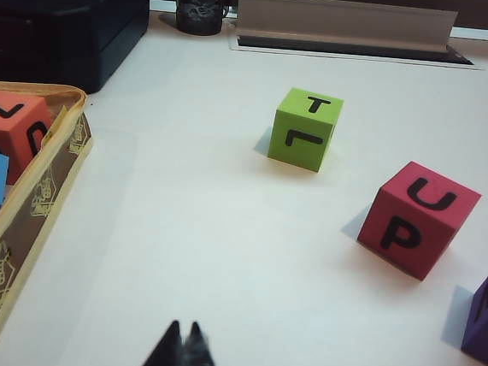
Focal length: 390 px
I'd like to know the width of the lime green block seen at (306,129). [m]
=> 0.052
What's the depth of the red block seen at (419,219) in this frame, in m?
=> 0.247
